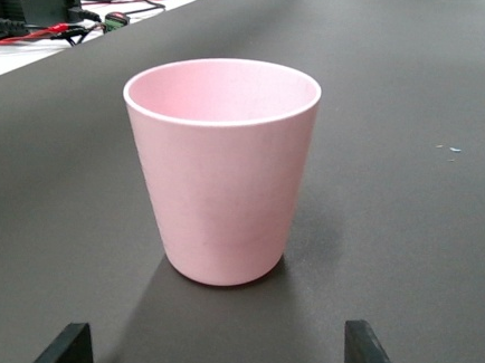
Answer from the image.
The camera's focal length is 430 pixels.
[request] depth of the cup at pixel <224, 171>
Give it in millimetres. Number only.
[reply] 148
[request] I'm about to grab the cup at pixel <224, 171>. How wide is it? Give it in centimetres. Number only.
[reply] 6.4
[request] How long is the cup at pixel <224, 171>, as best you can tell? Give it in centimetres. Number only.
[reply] 9.9
